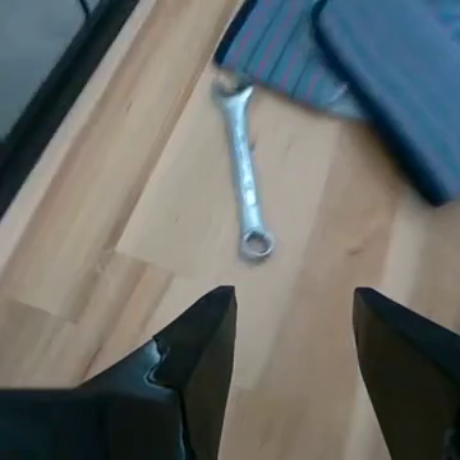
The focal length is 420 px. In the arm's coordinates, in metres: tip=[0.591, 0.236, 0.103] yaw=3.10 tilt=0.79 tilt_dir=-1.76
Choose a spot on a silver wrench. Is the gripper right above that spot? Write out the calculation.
Silver wrench: at (245, 173)
Where the gripper would land: (250, 352)
Error right in the picture ≈ -0.006 m
Error up in the picture ≈ 0.091 m
Picture right, in the arm's axes = (cos(yaw), sin(yaw)) = (cos(3.10), sin(3.10)) = (-0.999, 0.042)
Picture up, in the arm's axes = (-sin(yaw), cos(yaw)) = (-0.042, -0.999)
Move = error right · picture right + error up · picture up = -0.006 · (-0.999, 0.042) + 0.091 · (-0.042, -0.999) = (0.002, -0.091) m
Target = tip + move = (0.591, 0.236) + (0.002, -0.091) = (0.593, 0.145) m
Distance to move = √(0.002² + (-0.091)²) = 0.091 m
Lined up (within 0.02 m)? 0.091 ≥ 0.02, so no
